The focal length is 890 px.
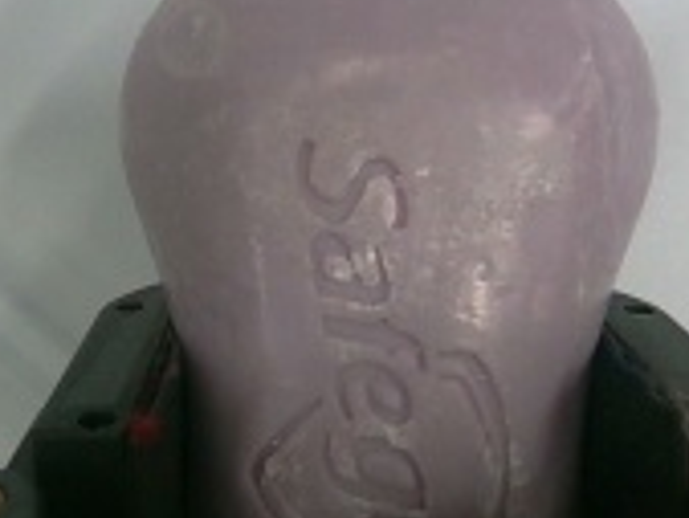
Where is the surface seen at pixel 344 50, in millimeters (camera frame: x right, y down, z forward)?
(0, -16, 72)

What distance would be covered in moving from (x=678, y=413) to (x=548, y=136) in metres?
0.02

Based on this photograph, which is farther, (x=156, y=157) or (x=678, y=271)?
(x=678, y=271)

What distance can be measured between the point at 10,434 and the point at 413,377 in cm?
9.1

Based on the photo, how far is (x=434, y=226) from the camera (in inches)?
2.84

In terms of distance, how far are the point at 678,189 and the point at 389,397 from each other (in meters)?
0.08

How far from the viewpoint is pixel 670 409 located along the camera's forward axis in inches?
2.84

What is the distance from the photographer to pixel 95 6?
0.441 ft

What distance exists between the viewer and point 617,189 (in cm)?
7.8

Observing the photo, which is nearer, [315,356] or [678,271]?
[315,356]

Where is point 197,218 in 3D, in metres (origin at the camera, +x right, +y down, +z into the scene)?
(-0.012, -0.003, 0.074)

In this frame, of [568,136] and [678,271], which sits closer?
[568,136]

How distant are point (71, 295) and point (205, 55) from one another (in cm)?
7.5

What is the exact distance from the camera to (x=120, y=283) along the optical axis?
0.450 ft

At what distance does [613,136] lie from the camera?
0.251 feet

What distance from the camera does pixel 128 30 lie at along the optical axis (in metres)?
0.14

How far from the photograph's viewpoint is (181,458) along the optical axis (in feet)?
0.26

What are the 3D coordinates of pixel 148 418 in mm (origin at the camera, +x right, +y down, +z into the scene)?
(-16, 13, 70)

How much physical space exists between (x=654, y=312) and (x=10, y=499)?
0.06 meters

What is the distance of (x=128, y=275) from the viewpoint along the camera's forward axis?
0.14 m
